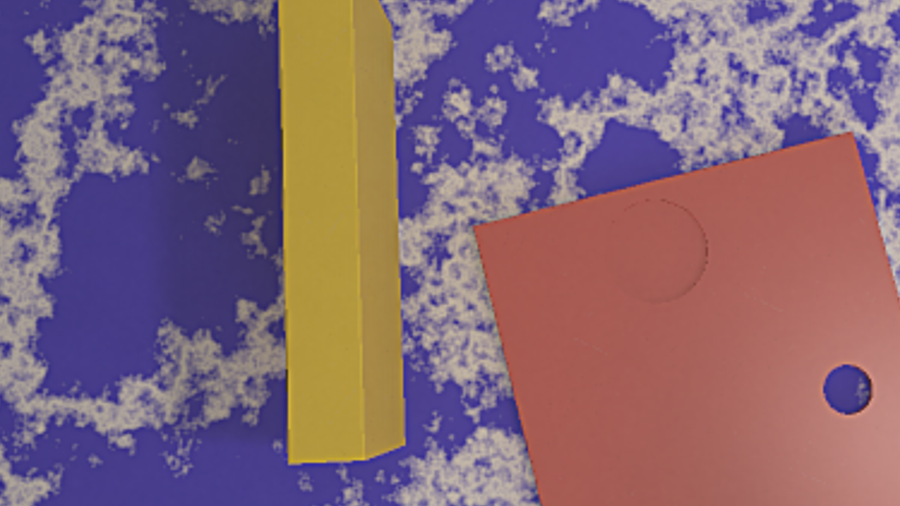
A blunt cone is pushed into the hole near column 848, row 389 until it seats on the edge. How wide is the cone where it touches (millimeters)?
24
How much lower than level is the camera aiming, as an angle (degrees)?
83
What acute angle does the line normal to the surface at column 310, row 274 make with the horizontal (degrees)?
90
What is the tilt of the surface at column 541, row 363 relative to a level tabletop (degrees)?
0
